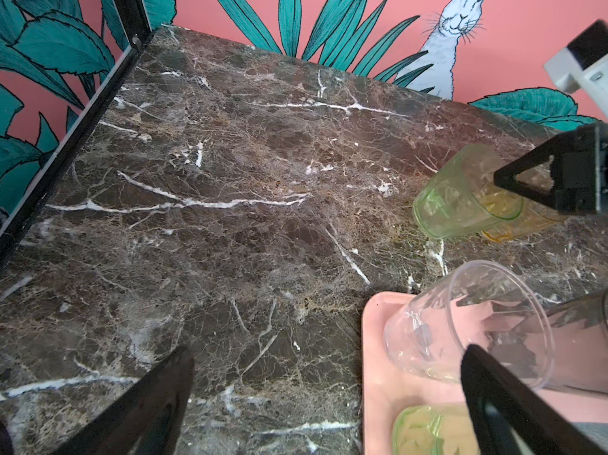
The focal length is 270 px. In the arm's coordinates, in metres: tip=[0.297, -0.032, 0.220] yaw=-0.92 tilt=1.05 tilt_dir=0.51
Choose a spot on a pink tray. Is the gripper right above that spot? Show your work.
Pink tray: pixel (395, 390)
Where the gripper would land: (270, 380)
Error right in the picture ≈ 0.130 m
Error up in the picture ≈ -0.009 m
Picture right, in the arm's axes = (cos(yaw), sin(yaw)) = (cos(-0.92), sin(-0.92)) = (0.606, -0.796)
Picture up, in the arm's axes = (-sin(yaw), cos(yaw)) = (0.796, 0.606)
Move = error right × picture right + error up × picture up = 0.130 × (0.606, -0.796) + (-0.009) × (0.796, 0.606) = (0.072, -0.109) m
New position = tip + move = (0.297, -0.032) + (0.072, -0.109) = (0.369, -0.141) m
Distance to move = √(0.072² + (-0.109)²) = 0.131 m
Lined up (within 0.02 m)? 0.131 ≥ 0.02, so no
